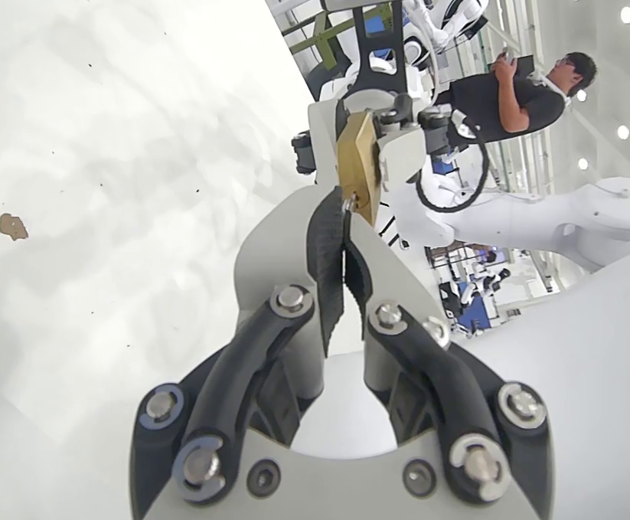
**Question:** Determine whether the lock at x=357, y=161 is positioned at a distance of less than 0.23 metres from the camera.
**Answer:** yep

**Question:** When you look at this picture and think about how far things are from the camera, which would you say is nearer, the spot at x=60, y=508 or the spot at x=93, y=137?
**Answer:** the spot at x=60, y=508

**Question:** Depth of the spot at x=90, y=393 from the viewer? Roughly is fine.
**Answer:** about 0.20 metres

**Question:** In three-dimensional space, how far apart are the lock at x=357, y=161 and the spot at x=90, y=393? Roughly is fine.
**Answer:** about 0.18 metres

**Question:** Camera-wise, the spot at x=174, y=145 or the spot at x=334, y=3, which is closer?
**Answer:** the spot at x=334, y=3

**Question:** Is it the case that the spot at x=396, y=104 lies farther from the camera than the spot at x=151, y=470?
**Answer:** yep

